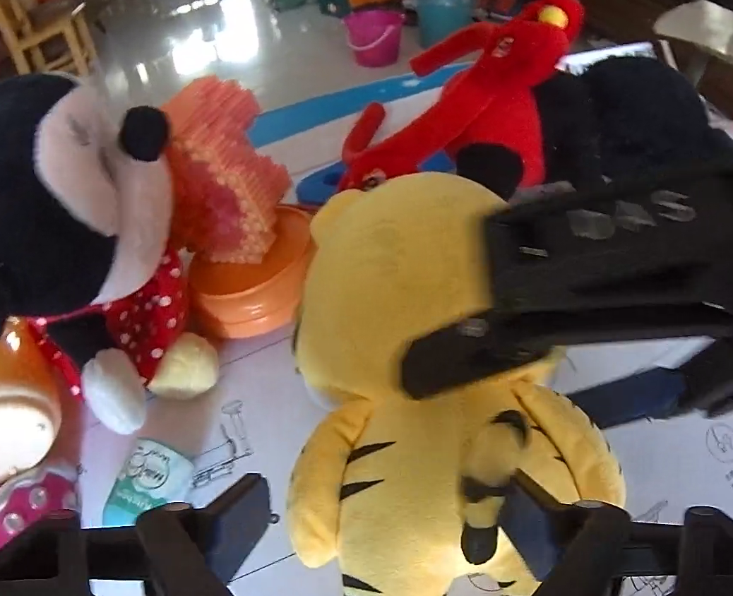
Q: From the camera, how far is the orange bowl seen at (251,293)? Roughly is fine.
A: Approx. 25 cm.
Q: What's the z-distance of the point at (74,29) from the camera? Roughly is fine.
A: Approx. 193 cm.
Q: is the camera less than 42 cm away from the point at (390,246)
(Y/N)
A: Y.
